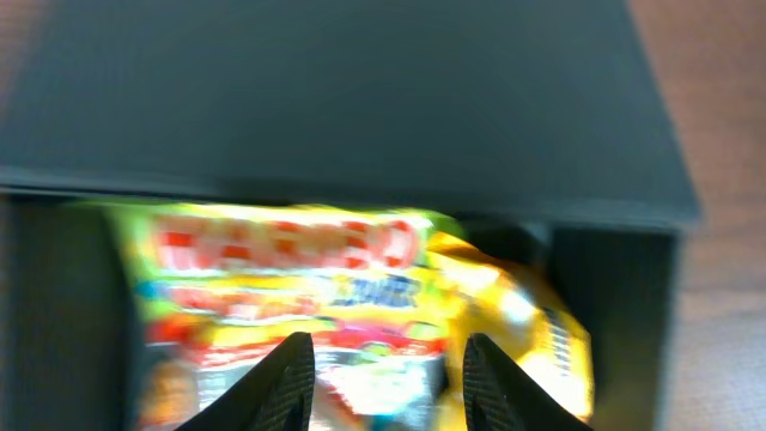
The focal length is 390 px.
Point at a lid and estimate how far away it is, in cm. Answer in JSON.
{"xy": [445, 105], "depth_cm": 11.9}
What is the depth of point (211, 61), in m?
0.11
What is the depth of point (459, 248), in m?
0.16
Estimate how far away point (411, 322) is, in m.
0.17
